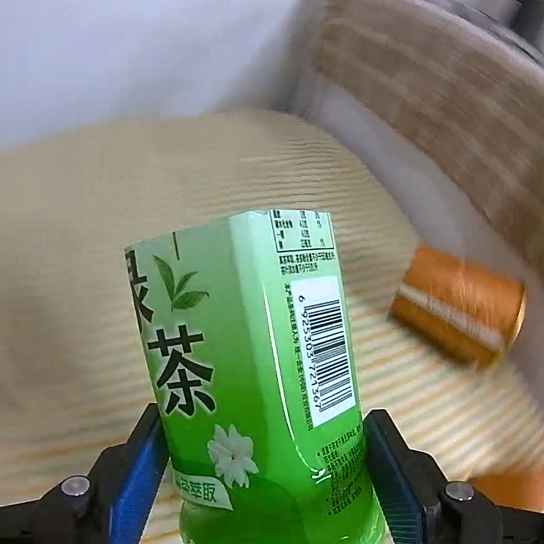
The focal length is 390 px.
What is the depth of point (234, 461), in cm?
8.6
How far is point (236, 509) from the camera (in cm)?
8.5
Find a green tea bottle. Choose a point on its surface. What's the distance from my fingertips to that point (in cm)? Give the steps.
Where the fingertips would meet: at (266, 415), depth ≈ 12.9 cm
Green tea bottle: at (241, 314), depth ≈ 8.4 cm
Forward = object depth - fingertip depth = 8.4 - 12.9 = -4.5 cm
Right of the fingertips ≈ -0.6 cm
Down from the fingertips ≈ -3.5 cm
Straight-line distance = sqrt(forward^2 + right^2 + down^2) = sqrt((-4.5)^2 + (-0.6)^2 + (-3.5)^2) = 5.7 cm
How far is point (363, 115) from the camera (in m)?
0.379
